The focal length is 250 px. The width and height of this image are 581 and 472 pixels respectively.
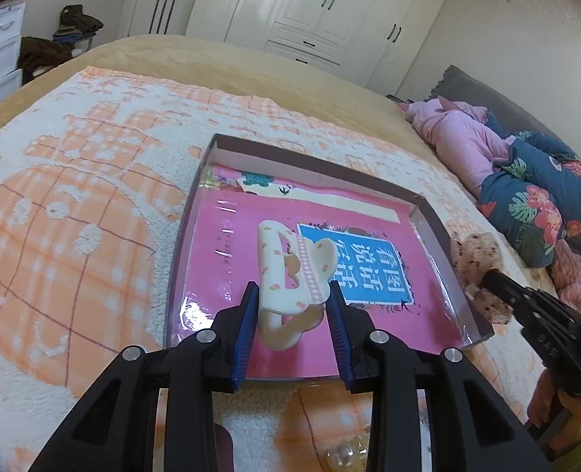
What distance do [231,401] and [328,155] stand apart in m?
0.348

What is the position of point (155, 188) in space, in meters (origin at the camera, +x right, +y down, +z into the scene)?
(-0.125, -0.043, 0.206)

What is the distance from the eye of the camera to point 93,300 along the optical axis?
12.3cm

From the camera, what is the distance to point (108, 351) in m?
0.109

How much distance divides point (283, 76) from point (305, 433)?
95.2cm

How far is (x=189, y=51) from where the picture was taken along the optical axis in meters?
0.686

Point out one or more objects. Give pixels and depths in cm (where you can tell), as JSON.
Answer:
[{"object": "shallow box", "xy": [315, 165], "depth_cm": 28.3}, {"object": "cream-and-orange fleece blanket", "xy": [67, 230]}, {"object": "wrapper", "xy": [344, 459]}, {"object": "blue label", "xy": [368, 271], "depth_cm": 23.3}, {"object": "dark maroon clip", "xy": [222, 450]}]

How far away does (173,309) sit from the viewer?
121mm

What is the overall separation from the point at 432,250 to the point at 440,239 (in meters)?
0.019

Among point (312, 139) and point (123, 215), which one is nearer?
point (123, 215)

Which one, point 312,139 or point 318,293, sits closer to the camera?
point 318,293

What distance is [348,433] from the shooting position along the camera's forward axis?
0.126 metres

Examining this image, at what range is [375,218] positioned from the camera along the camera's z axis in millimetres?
307

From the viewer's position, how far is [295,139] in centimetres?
37.2

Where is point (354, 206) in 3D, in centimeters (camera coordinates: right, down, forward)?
(7.9, -3.6, 30.3)

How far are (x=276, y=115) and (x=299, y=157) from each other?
0.620ft

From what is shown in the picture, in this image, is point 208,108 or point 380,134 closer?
point 208,108

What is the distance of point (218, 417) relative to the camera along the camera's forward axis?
11.3 centimetres
